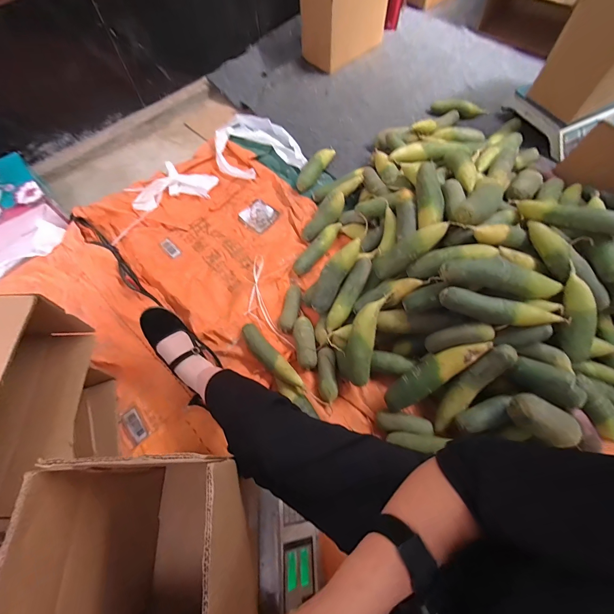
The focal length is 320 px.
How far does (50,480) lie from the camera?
0.346 m

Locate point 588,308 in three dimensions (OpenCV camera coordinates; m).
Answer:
(0.612, 0.002, 0.691)

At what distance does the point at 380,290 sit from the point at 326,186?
1.681 ft

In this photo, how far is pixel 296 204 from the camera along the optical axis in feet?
3.620

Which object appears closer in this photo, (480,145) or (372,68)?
(480,145)

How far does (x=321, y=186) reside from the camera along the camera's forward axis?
111.6 centimetres

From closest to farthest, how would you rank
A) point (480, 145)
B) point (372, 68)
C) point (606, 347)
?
point (606, 347), point (480, 145), point (372, 68)

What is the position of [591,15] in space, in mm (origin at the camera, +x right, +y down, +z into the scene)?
(849, -869, 949)

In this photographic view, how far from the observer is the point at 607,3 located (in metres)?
0.888

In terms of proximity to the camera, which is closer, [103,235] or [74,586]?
[74,586]

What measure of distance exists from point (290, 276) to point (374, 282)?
0.263 meters

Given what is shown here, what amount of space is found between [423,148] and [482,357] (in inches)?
26.86

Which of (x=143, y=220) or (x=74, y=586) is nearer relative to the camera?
(x=74, y=586)

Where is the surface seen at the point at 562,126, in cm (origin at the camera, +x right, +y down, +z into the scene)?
(90.0, -63.3, 111.8)

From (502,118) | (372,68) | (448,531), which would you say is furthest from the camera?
(372,68)

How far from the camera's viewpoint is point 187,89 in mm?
1373

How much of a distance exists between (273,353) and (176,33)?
75.53 inches

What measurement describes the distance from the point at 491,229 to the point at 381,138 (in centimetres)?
59.4

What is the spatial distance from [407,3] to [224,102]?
1.237 m

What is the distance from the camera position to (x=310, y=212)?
1081 mm

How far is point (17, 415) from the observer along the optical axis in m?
0.621

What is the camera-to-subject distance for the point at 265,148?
1.207 meters

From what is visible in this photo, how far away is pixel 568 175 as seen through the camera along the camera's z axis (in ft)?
4.120
